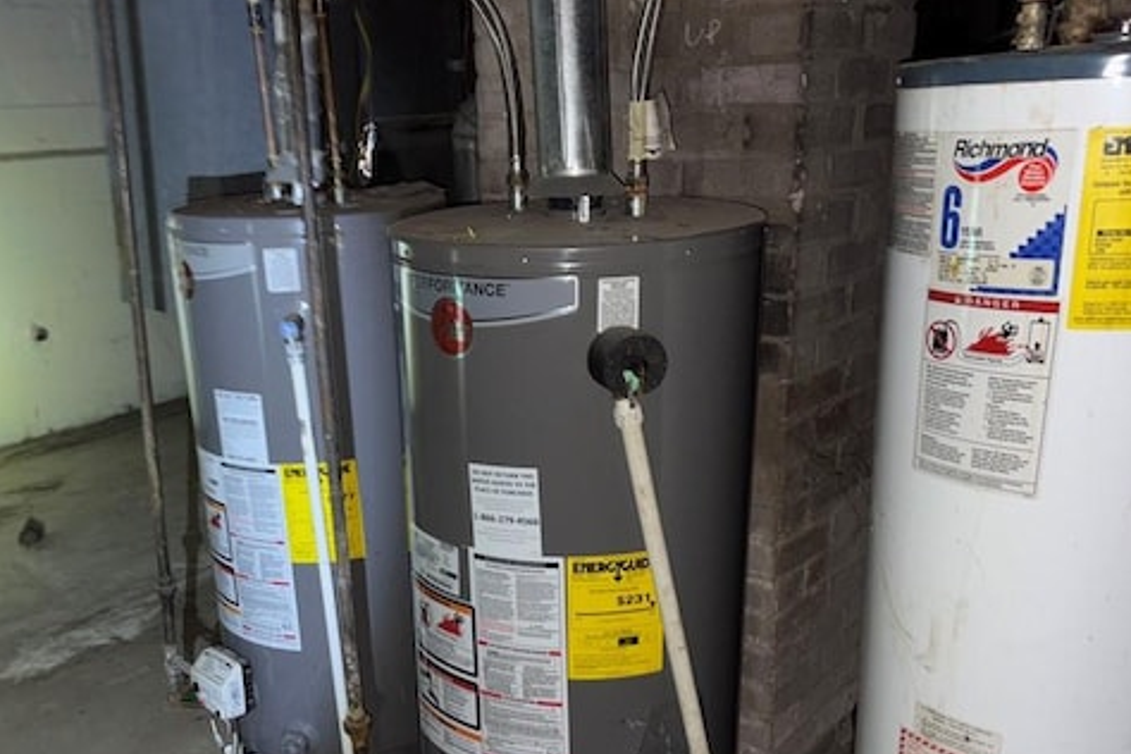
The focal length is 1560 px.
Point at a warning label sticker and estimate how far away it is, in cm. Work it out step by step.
Pixel: (989, 304)
Endpoints: (979, 480), (1003, 132)
Apparent span = √((1003 − 979)² + (480 − 132)²) = 349 px
Actual span ≈ 47.3 cm
Distance = focal length × actual span ÷ apparent span = 1560 × 47.3 ÷ 349 = 211.4 cm
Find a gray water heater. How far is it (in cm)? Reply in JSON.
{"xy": [571, 595], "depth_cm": 249.5}
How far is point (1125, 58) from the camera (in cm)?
195.2
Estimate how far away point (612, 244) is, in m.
2.324
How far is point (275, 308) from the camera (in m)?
2.904
